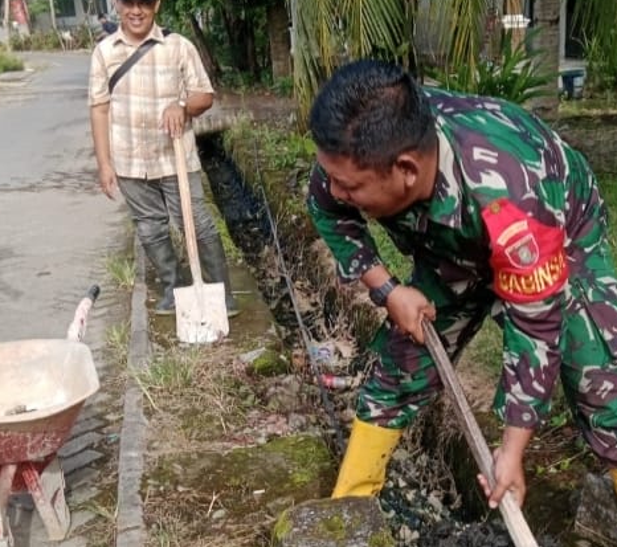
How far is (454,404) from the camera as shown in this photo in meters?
2.19

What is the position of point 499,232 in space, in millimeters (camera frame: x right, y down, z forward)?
(411, -88, 1826)

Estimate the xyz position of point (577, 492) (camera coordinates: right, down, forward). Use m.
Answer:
(0.90, 0.73, 2.81)

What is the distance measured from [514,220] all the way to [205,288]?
2.93 meters

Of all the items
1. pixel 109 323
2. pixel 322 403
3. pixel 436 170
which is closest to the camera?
pixel 436 170

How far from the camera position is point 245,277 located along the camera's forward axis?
5.72 metres

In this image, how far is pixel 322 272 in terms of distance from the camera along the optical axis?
591 cm

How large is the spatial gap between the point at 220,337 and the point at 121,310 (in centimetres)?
122

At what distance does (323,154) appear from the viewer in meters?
1.94

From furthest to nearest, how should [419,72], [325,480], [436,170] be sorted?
[419,72], [325,480], [436,170]

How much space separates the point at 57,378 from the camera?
324cm

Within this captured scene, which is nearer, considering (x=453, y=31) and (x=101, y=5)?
(x=453, y=31)

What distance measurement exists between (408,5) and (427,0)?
661mm

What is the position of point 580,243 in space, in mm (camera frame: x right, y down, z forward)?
(719, -81, 2234)

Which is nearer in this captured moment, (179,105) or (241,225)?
(179,105)

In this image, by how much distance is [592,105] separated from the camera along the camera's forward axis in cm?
1130

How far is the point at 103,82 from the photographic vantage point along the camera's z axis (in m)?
4.66

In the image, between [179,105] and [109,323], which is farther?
[109,323]

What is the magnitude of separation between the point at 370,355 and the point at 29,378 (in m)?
1.94

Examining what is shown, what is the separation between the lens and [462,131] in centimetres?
200

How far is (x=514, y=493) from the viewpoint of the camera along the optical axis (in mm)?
2001

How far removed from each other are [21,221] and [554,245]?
7141mm

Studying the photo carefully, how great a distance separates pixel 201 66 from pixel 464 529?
2.85 metres
